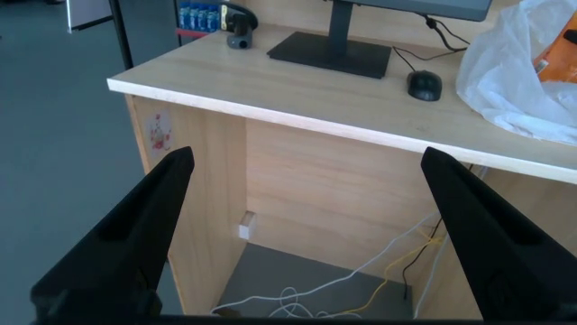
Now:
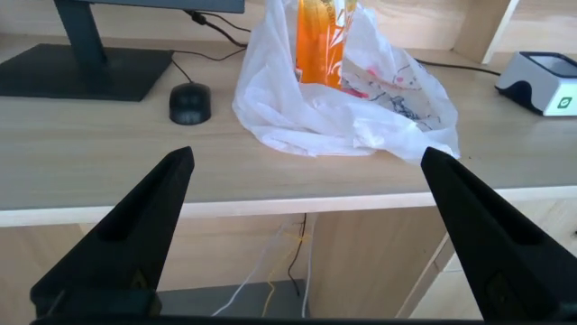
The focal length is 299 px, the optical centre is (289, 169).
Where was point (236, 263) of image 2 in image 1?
[355, 248]
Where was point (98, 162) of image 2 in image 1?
[373, 110]
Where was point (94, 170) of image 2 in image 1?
[372, 114]
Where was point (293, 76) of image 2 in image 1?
[535, 74]
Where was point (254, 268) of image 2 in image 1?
[370, 258]
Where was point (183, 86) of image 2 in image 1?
[419, 72]
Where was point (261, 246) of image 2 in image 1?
[384, 238]
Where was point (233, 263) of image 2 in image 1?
[352, 247]
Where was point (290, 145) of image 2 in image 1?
[516, 128]
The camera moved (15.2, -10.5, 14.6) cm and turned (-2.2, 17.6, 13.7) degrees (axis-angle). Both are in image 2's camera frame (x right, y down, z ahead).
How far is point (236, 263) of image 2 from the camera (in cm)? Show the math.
Same point in image 1: (355, 248)
Lens distortion: small
Corrected for the turn = (355, 248) rotated by (2.2, -17.6, -13.7) degrees = (278, 227)
Disparity in x = 278 - 236 = 42 px
Pixels from centre = 278 - 289 = -11 px
Depth = (focal length × move right - pixels from centre × move ahead) / disparity = (299 × 15.2 - (-11) × 14.6) / 42 = (4544.8 - (-160.6)) / 42 = 4705.4 / 42 = 112.0 cm
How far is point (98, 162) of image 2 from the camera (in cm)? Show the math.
Same point in image 1: (373, 110)
Lens distortion: small
Corrected for the turn = (373, 110) rotated by (2.2, -17.6, -13.7) degrees = (263, 93)
Disparity in x = 263 - 98 = 165 px
Pixels from centre = 263 - 289 = -26 px
Depth = (focal length × move right - pixels from centre × move ahead) / disparity = (299 × 15.2 - (-26) × 14.6) / 165 = (4544.8 - (-379.6)) / 165 = 4924.4 / 165 = 29.8 cm
